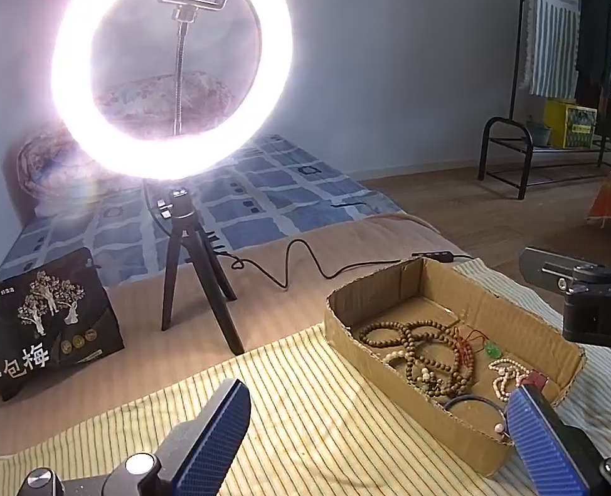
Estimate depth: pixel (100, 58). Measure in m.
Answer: Maybe 0.30 m.
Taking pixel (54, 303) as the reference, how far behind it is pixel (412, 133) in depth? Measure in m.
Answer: Roughly 1.59 m.
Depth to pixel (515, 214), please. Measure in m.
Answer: The depth is 1.58 m.
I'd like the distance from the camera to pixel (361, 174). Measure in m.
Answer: 2.01 m or so.
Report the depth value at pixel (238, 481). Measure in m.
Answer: Maybe 0.30 m.
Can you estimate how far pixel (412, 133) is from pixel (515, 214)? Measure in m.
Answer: approx 0.73 m
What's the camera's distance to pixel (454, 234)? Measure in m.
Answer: Somewhere near 1.43 m.
